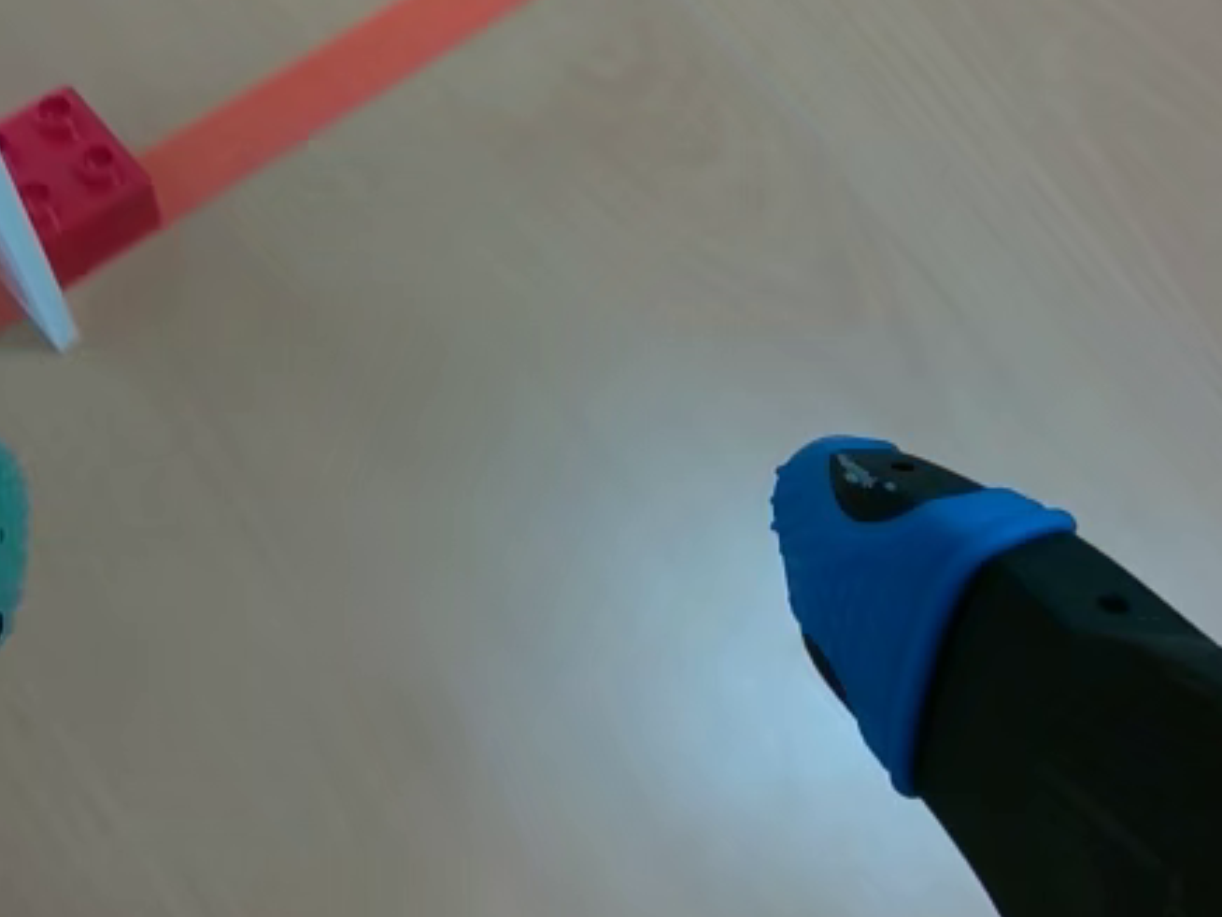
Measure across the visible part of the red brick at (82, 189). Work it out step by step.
Real size ≈ 3.6 cm
Endpoints: (35, 103), (118, 252)
Apparent size = √((118 − 35)² + (252 − 103)²) = 171 px
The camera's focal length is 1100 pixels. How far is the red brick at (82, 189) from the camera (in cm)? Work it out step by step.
Distance from the camera = focal length × real size / apparent size = 1100 × 3.6 / 171 = 23.2 cm
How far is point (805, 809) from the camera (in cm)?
23.0
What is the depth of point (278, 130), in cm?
26.5
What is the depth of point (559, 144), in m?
0.270
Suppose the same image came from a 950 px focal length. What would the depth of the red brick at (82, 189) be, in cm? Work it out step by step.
Distance from the camera = focal length × real size / apparent size = 950 × 3.6 / 171 = 20.0 cm
